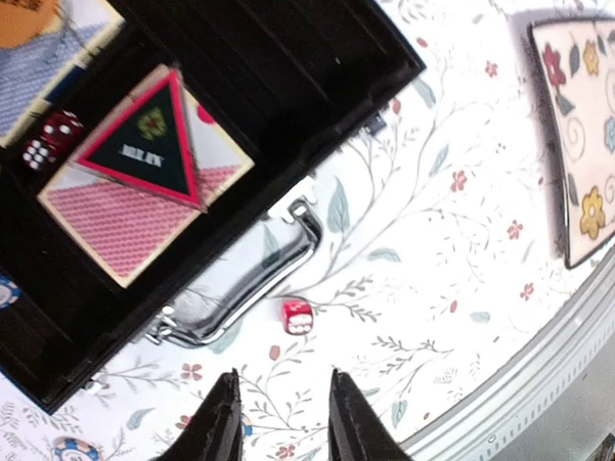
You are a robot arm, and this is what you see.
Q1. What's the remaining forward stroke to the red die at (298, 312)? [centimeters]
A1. Approximately 8.6 cm.

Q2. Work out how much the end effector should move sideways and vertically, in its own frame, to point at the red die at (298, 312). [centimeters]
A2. It's 0.7 cm right and 4.8 cm down in the gripper's frame.

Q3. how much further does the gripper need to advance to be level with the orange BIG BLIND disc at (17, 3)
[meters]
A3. Roughly 0.083 m.

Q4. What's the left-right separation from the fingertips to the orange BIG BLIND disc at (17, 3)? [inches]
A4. Approximately 5.1 in left.

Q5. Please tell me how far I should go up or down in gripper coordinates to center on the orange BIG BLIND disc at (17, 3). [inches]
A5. The gripper should go 5.1 in up.

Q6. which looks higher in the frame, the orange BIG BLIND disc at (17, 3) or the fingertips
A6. The orange BIG BLIND disc at (17, 3) is higher in the frame.

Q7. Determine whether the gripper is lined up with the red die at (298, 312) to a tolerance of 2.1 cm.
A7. No.

